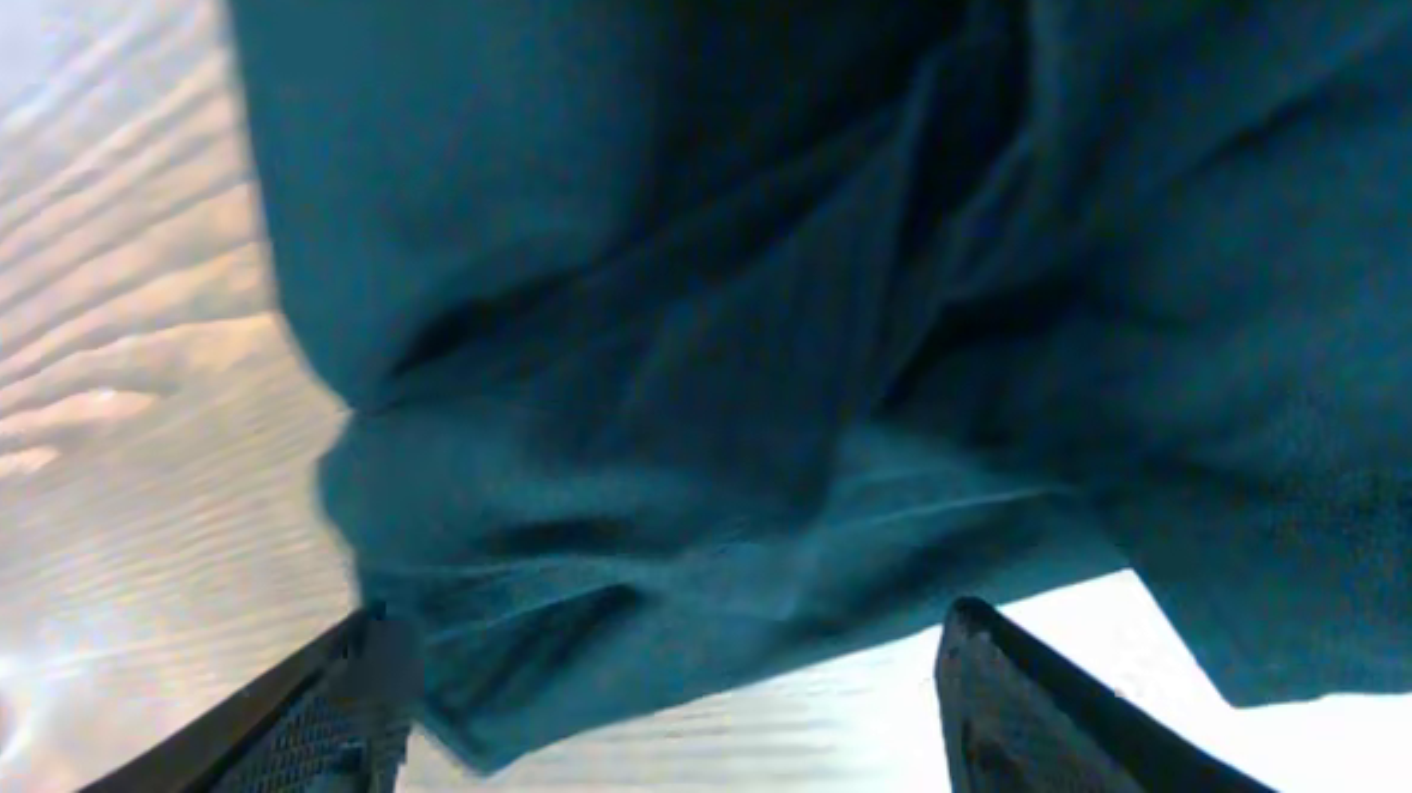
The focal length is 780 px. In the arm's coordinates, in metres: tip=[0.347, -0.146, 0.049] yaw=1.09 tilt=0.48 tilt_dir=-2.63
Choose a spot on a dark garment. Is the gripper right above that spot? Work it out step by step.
Dark garment: at (849, 255)
Spot straight below the gripper: (751, 518)
Offset right in the picture ≈ 0.013 m
Offset up in the picture ≈ 0.045 m
Picture right, in the arm's axes = (cos(yaw), sin(yaw)) = (cos(1.09), sin(1.09)) = (0.462, 0.887)
Picture up, in the arm's axes = (-sin(yaw), cos(yaw)) = (-0.887, 0.462)
Move = offset right × picture right + offset up × picture up = 0.013 × (0.462, 0.887) + 0.045 × (-0.887, 0.462) = (-0.034, 0.032) m
Goal = tip + move = (0.347, -0.146) + (-0.034, 0.032) = (0.313, -0.114) m
Length of the move = √((-0.034)² + 0.032²) = 0.047 m
Lined up (within 0.02 m)? 0.047 ≥ 0.02, so no
